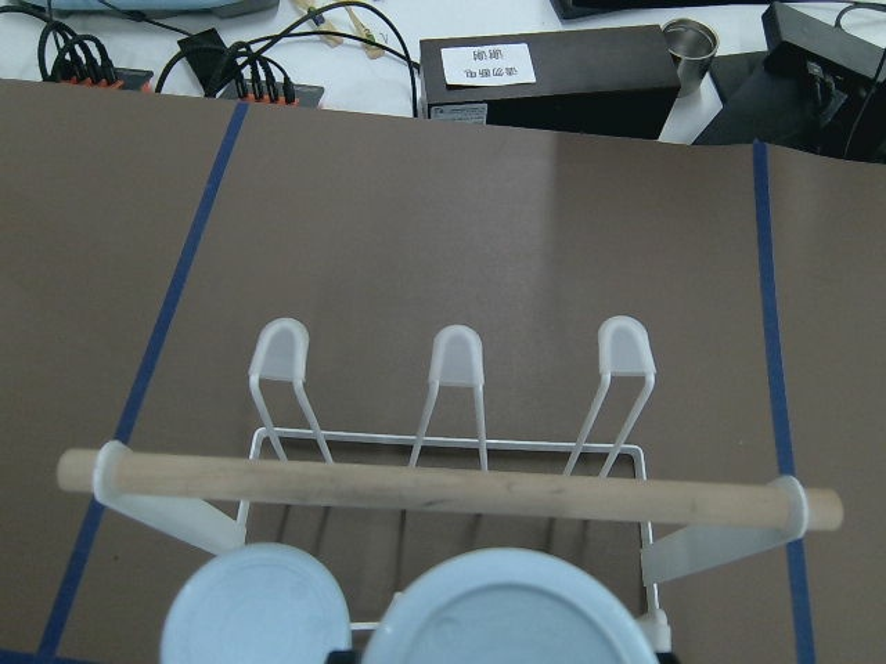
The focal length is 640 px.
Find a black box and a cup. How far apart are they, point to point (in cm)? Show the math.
Black box: pixel (607, 82), depth ~ 56.2 cm
Cup: pixel (694, 42), depth ~ 60.1 cm
Offset across the image ~ 10.7 cm
Depth offset = 60.1 - 56.2 = 3.9 cm
Total distance = sqrt(offset across the image**2 + depth offset**2) = sqrt(10.7**2 + 3.9**2) = 11.4 cm
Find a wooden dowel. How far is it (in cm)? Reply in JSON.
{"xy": [294, 483], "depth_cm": 20.4}
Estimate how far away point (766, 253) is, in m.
0.45
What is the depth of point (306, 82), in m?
0.65
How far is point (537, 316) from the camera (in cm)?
42.4
